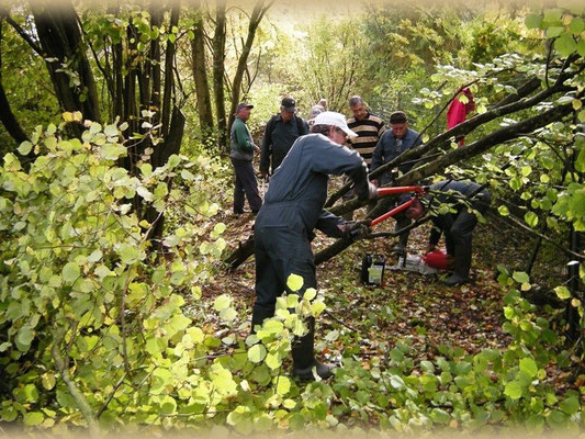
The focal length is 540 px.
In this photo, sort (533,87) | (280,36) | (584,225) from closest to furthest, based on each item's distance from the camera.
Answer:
(584,225)
(533,87)
(280,36)

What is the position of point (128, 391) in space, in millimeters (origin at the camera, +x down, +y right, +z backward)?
(793, -755, -2501)

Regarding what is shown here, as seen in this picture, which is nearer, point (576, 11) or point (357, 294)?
point (576, 11)

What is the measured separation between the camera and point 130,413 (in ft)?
7.84

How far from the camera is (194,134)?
16.4 metres

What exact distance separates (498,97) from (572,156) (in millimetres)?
5928

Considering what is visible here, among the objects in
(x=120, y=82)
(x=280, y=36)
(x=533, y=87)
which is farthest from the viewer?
(x=280, y=36)

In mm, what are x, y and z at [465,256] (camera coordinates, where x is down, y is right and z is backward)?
(457, 2154, -6797)

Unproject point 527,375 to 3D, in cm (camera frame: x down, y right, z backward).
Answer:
(71, 106, -247)

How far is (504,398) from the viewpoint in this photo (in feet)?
10.7

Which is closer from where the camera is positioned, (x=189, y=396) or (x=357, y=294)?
(x=189, y=396)

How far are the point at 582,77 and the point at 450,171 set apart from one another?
2.10 m

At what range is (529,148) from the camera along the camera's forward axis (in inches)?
163

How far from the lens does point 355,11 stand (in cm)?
1883

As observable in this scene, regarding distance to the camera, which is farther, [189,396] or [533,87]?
[533,87]

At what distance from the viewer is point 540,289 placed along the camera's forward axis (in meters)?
5.70

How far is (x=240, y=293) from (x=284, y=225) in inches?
98.0

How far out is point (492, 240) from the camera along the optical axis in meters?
7.61

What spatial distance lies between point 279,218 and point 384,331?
218cm

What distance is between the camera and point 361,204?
15.8 ft

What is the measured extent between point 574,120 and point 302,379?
2.73 m

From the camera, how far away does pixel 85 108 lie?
5.32 m

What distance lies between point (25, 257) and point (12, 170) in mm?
568
